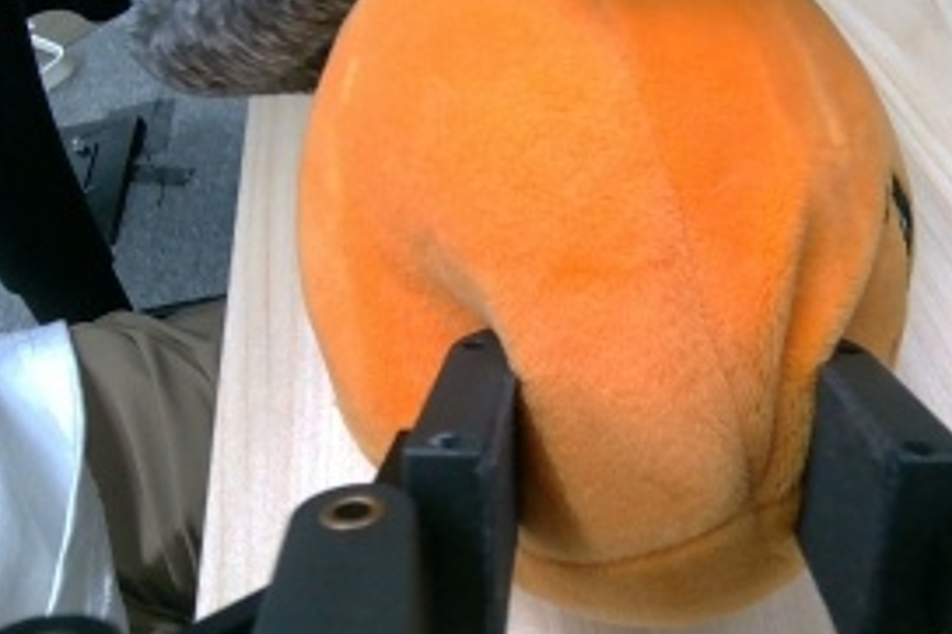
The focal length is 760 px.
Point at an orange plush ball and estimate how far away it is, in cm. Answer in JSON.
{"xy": [600, 155], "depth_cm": 8.4}
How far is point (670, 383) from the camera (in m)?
0.083
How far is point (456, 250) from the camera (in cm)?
8.7
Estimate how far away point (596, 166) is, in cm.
8.4
